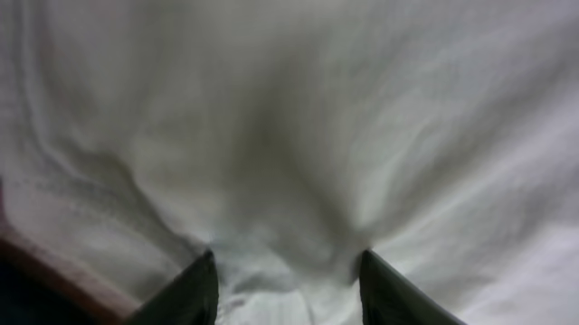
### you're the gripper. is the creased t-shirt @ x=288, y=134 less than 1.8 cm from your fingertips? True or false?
false

